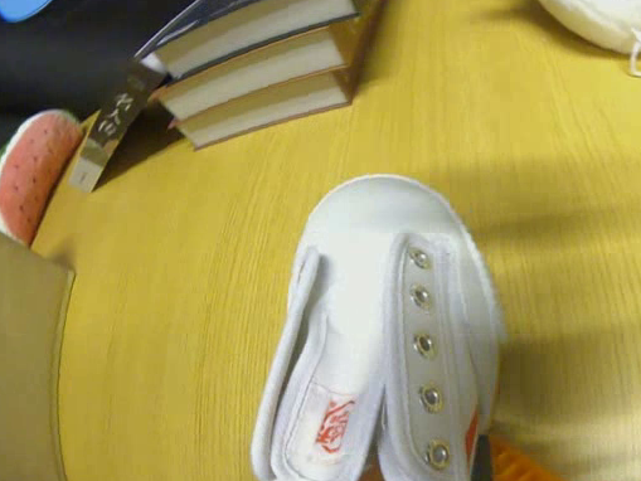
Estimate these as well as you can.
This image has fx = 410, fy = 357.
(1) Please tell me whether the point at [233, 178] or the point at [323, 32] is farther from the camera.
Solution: The point at [233, 178].
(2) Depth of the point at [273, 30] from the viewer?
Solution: 25.2 centimetres.
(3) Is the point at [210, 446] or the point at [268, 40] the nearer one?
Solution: The point at [210, 446].
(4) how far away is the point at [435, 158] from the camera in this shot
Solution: 23.7 centimetres.
